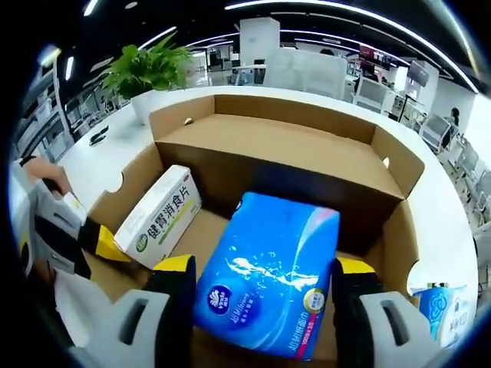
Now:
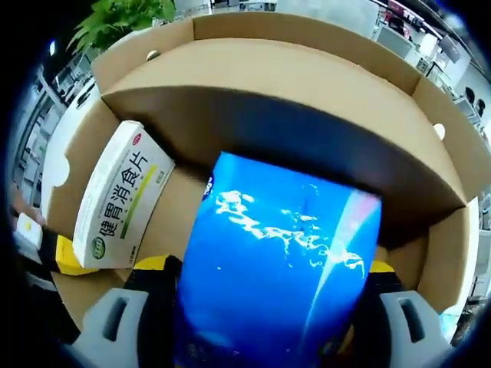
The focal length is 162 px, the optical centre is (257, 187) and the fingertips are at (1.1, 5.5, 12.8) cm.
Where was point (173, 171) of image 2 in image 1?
[201, 208]
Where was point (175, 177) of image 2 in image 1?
[202, 212]
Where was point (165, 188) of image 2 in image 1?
[195, 217]
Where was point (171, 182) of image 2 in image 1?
[199, 215]
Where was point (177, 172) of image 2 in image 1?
[204, 209]
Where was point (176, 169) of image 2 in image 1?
[203, 207]
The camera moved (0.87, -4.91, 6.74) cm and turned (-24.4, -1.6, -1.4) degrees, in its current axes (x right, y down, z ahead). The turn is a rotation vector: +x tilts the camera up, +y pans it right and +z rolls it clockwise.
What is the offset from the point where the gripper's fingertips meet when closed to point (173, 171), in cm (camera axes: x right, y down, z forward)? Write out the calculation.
Same point in image 1: (201, 208)
Lens distortion: too large to triangulate
Depth ≈ 14.0 cm
Right of the camera ≈ -8.0 cm
Down from the camera ≈ -1.6 cm
From the fingertips = (right, down, depth) − fingertips = (-8.0, -1.6, 14.0) − (1.1, 5.5, 12.8) = (-9.1, -7.1, 1.2) cm
Would the fingertips close on that exact spot? no
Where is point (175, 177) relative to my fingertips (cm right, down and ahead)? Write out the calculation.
Same point in image 1: (202, 212)
Lens distortion: too large to triangulate
Depth ≈ 13.9 cm
Right of the camera ≈ -7.7 cm
Down from the camera ≈ -1.0 cm
From the fingertips = (right, down, depth) − fingertips = (-7.7, -1.0, 13.9) − (1.1, 5.5, 12.8) = (-8.8, -6.5, 1.1) cm
Would the fingertips close on that exact spot? no
